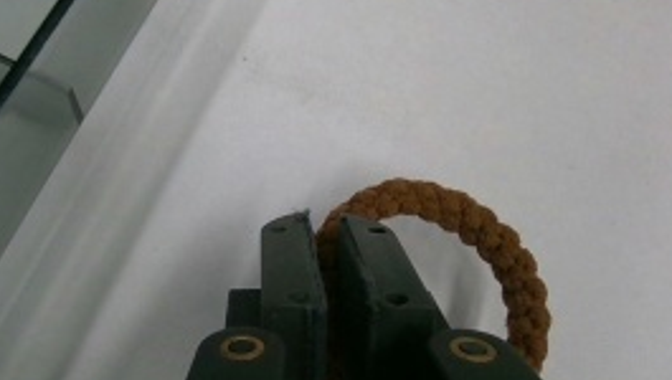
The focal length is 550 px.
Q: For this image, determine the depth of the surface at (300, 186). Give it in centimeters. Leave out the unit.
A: 13.4
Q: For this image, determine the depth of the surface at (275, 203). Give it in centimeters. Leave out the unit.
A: 13.1
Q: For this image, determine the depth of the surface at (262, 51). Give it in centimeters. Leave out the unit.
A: 14.2
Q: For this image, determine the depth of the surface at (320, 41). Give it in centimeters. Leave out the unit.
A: 14.7
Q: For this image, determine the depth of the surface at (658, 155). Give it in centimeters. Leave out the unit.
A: 16.4
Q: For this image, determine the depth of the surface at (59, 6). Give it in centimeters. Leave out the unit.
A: 8.3
